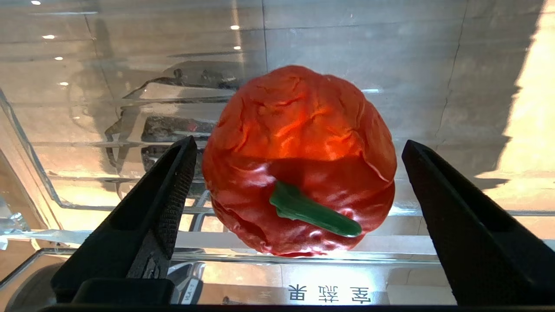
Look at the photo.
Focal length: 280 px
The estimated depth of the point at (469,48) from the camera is 33.8 inches.
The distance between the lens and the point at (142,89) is 40.0 inches.
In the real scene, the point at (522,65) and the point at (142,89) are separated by 48.6 inches, point to point.
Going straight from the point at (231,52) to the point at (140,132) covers 18.9 inches.
